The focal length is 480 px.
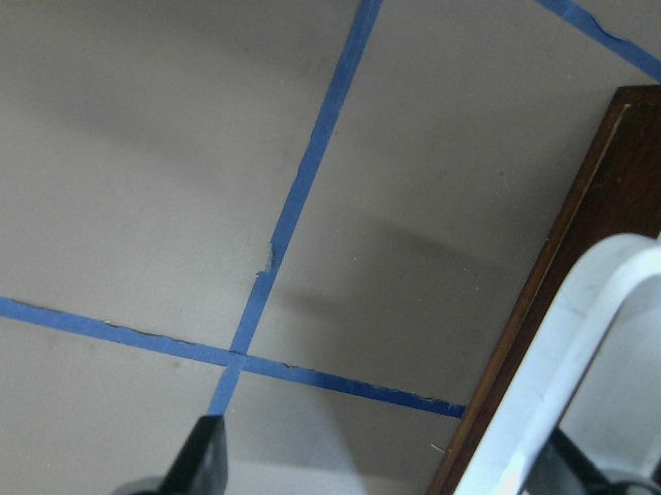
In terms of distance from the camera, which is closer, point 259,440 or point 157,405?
point 157,405

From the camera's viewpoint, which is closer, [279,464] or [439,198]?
[439,198]

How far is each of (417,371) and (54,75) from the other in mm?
253

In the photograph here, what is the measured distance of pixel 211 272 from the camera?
25.1 cm

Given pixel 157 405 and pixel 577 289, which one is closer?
pixel 577 289

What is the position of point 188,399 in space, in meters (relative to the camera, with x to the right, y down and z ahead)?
(-0.083, 0.088, 0.269)

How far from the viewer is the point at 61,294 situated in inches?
9.25

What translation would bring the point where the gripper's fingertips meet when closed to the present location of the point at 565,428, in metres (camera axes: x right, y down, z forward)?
(0.073, 0.007, 0.013)

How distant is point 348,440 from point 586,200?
206 millimetres

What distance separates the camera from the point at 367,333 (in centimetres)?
28.6

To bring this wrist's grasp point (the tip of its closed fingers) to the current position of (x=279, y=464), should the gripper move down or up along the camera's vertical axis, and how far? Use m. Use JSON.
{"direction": "down", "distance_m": 0.077}

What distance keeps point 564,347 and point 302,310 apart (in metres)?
0.160

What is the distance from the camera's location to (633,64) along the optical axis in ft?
0.914

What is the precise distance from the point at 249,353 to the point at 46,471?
0.417 feet

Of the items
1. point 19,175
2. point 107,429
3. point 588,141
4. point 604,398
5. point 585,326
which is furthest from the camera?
point 588,141

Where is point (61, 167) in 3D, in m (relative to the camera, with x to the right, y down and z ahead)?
(-0.126, -0.035, 0.219)

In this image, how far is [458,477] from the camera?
0.308m

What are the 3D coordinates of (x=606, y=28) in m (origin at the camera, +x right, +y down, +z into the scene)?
(0.153, -0.122, 0.268)

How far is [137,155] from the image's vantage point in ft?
0.740

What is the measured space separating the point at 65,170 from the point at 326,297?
145 millimetres

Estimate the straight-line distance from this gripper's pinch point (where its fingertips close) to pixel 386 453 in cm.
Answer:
17.7

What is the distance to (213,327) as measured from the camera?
26.0 cm

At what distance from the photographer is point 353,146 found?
0.251m

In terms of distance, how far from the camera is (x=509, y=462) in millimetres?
138

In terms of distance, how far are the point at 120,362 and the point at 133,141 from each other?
0.116 meters

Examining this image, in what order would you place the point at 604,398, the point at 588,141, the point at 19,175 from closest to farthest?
the point at 604,398, the point at 19,175, the point at 588,141

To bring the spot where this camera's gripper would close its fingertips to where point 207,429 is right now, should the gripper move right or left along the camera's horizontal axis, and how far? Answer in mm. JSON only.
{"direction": "left", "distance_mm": 47}
